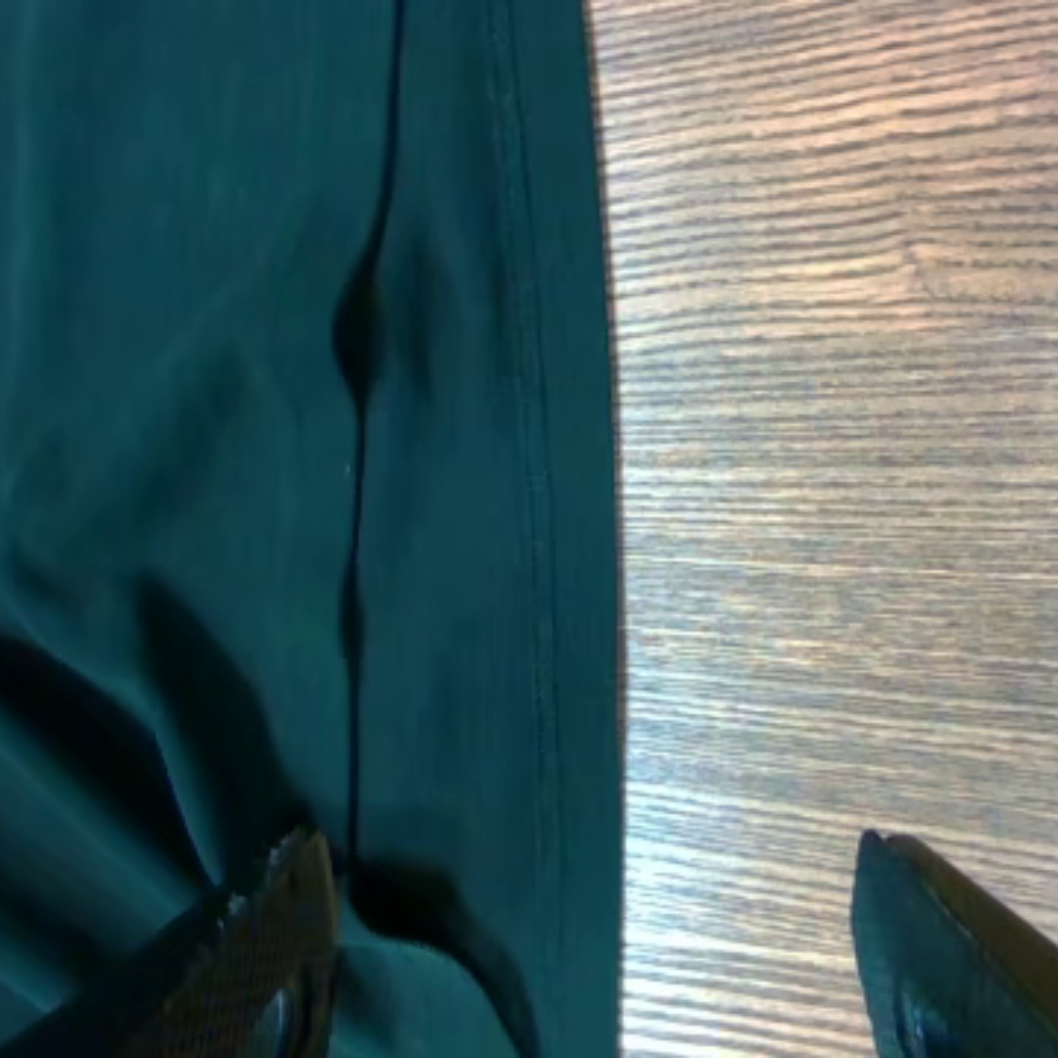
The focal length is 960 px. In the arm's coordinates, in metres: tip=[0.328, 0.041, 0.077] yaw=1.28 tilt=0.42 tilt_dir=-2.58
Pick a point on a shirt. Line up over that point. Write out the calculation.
Shirt: at (36, 442)
Where the gripper would land: (771, 643)
Gap right in the image ≈ -0.183 m
Gap up in the image ≈ 0.032 m
Image right, in the arm's axes = (cos(yaw), sin(yaw)) = (cos(1.28), sin(1.28)) = (0.287, 0.958)
Image up, in the arm's axes = (-sin(yaw), cos(yaw)) = (-0.958, 0.287)
Move = gap right * image right + gap up * image up = -0.183 * (0.287, 0.958) + 0.032 * (-0.958, 0.287) = (-0.083, -0.166) m
Goal = tip + move = (0.328, 0.041) + (-0.083, -0.166) = (0.245, -0.125) m
Distance to move = sqrt((-0.083)^2 + (-0.166)^2) = 0.186 m
Lined up before moving (within 0.02 m)? 0.186 >= 0.02, so no
